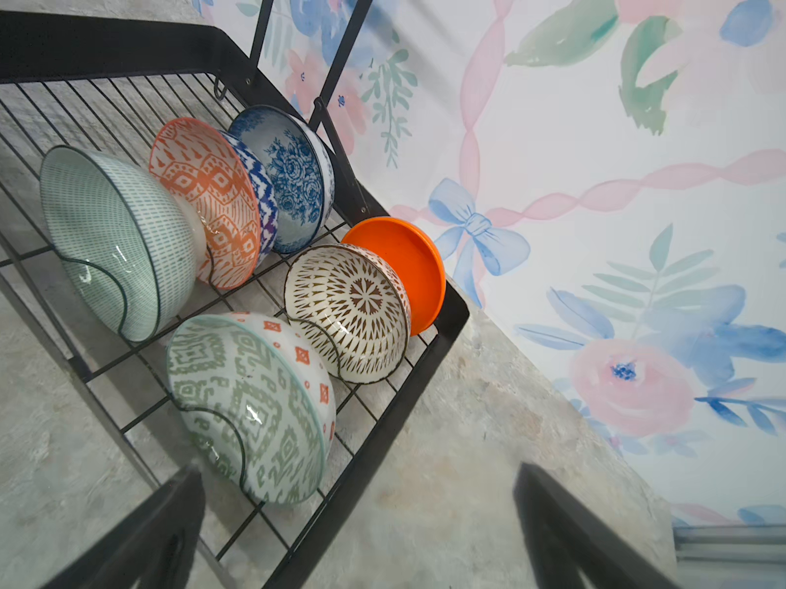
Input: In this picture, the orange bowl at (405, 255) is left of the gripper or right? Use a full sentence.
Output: The lateral correction needed for the orange bowl at (405, 255) is to the right.
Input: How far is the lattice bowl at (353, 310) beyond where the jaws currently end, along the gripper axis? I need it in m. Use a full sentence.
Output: Looking down the gripper's axis, the fingertips are behind the lattice bowl at (353, 310) by 0.211 metres.
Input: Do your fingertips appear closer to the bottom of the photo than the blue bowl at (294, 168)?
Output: Yes.
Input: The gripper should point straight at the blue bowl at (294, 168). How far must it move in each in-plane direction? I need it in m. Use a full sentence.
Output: To line the gripper up with the blue bowl at (294, 168), it should move 0.063 metres to the left and 0.044 metres up.
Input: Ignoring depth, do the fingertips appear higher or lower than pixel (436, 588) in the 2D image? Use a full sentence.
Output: The fingertips are higher in the 2D image.
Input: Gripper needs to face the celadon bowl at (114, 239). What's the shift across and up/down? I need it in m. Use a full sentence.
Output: The sideways and vertical offset from the gripper's axis to the celadon bowl at (114, 239) is 0.167 metres to the left and 0.017 metres up.
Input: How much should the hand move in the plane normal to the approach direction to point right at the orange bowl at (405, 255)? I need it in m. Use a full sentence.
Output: The gripper should go 0.045 metres to the right and 0.025 metres down.
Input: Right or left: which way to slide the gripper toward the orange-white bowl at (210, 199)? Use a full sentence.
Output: In the photo, the orange-white bowl at (210, 199) is found to the left of the gripper.
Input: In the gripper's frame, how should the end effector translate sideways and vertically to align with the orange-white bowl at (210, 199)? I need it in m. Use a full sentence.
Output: Move the gripper 0.129 metres to the left and 0.026 metres up.
